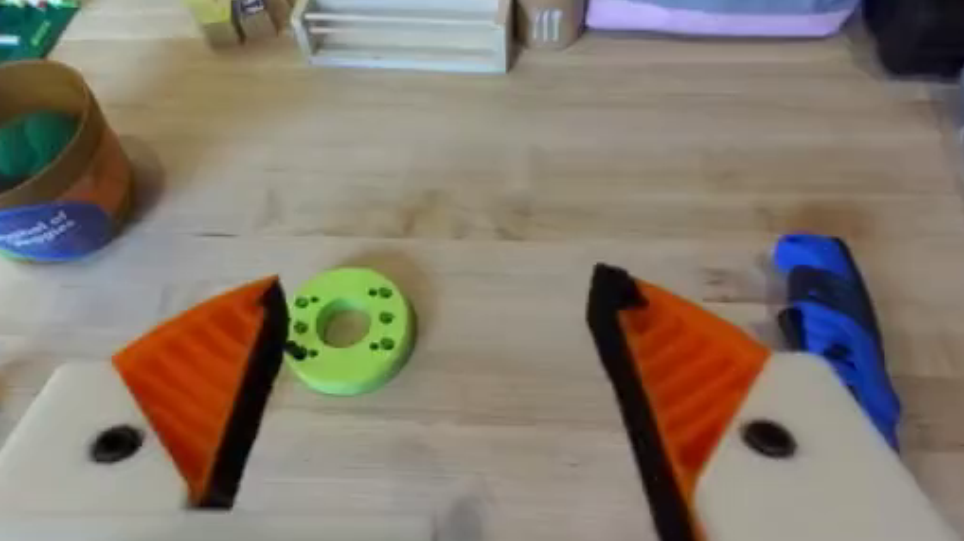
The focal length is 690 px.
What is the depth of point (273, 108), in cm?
60.6
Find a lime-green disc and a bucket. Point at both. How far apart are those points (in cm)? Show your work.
Lime-green disc: pixel (345, 371), depth ≈ 44.1 cm
Bucket: pixel (50, 218), depth ≈ 48.5 cm
Offset across the image ≈ 23.4 cm
Depth offset = 48.5 - 44.1 = 4.4 cm
Straight-line distance = √(offset across the image² + depth offset²) = √(23.4² + 4.4²) = 23.8 cm
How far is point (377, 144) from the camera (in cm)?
56.9
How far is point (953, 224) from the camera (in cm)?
46.9
